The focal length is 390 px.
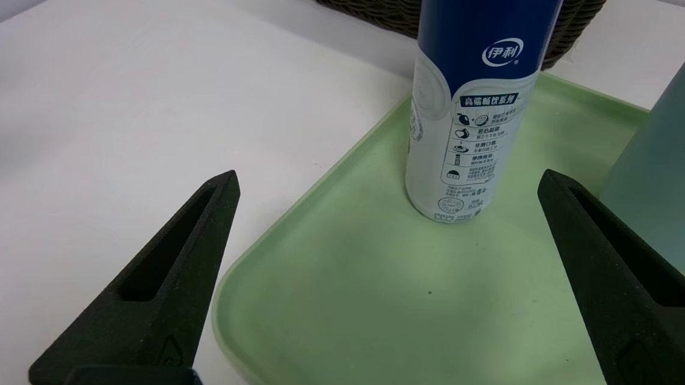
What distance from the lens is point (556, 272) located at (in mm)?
200

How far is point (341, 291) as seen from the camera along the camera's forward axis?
0.206 metres

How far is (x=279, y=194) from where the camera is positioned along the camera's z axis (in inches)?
9.81

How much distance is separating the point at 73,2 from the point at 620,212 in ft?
1.770

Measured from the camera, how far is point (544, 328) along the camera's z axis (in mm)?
184

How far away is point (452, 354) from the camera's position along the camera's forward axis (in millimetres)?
182

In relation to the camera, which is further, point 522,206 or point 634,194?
point 522,206

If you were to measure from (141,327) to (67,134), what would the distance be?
0.303 meters

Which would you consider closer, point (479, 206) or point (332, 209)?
point (479, 206)

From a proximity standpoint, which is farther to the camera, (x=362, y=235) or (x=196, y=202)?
(x=362, y=235)

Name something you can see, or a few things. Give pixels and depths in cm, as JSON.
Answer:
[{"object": "white-and-blue bottle", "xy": [474, 101], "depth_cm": 14.4}]

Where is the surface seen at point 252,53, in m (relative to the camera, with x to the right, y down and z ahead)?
(-0.078, -0.121, 0.343)

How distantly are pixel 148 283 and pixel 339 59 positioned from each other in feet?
0.915

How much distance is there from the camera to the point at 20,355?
20.4 cm

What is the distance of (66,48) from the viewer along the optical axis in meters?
0.378

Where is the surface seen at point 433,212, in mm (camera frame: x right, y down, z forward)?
(50, 11, 211)

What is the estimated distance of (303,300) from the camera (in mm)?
205

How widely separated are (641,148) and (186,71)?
1.068ft
